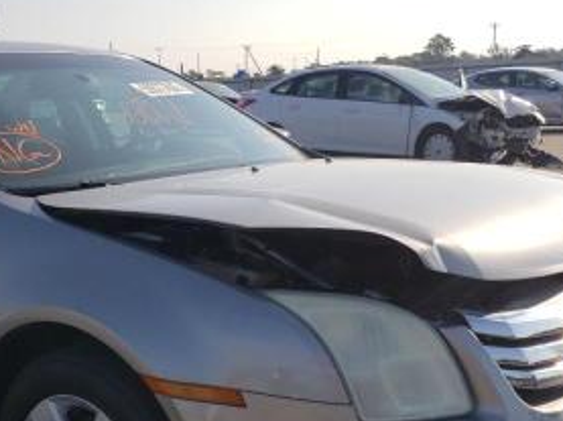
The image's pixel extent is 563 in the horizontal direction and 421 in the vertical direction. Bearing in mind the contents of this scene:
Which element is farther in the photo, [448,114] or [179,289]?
[448,114]

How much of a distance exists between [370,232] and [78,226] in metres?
0.87

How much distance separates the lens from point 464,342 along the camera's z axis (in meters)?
2.67

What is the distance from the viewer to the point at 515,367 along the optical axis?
269cm

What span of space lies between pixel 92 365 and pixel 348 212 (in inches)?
31.8

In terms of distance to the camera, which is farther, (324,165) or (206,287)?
(324,165)

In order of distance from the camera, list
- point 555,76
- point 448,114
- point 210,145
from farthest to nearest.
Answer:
point 555,76, point 448,114, point 210,145

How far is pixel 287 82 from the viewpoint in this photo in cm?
1628

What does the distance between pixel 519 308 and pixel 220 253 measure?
77cm

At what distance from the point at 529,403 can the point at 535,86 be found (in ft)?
75.2

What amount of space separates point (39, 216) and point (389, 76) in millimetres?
12351

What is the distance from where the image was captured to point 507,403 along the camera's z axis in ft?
8.64

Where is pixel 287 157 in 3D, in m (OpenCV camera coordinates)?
(0.02, -0.21, 4.29)

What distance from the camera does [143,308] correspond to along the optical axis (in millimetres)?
2754

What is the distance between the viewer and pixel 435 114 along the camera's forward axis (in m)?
14.4

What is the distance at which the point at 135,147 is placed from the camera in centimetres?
392

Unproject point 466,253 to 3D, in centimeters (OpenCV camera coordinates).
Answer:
(46, 11, 275)

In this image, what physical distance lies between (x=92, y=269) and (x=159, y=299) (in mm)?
264

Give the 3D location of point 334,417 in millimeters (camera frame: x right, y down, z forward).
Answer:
(126, 494, 2551)

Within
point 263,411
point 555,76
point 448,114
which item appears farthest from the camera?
point 555,76

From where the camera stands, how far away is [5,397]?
10.4 feet

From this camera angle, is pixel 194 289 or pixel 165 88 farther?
pixel 165 88

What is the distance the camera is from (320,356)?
2574mm
